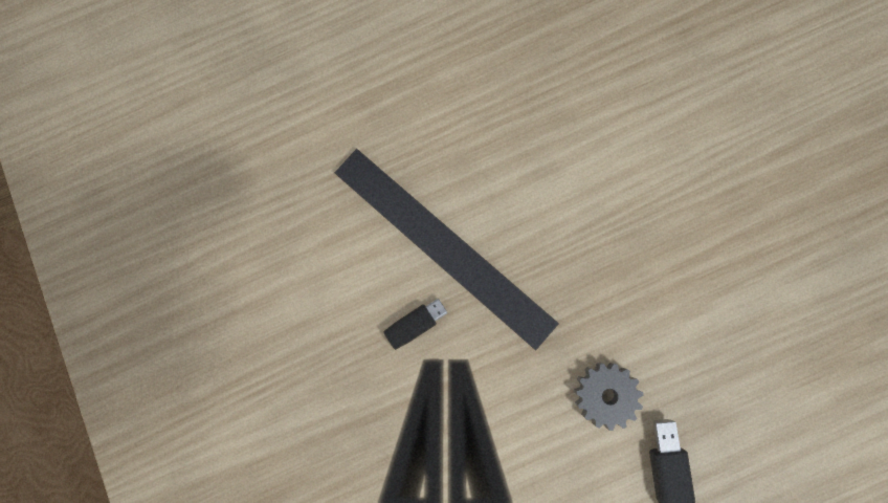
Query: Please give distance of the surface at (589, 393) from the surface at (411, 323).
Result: 82 mm
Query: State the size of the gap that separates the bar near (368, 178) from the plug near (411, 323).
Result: 11 mm
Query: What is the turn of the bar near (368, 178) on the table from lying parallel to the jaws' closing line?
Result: 41°
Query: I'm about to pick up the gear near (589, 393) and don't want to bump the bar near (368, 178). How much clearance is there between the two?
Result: 21 mm
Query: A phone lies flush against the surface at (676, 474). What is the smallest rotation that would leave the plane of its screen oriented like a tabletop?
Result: 0°
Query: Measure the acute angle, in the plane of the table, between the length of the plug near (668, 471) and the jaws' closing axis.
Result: 84°
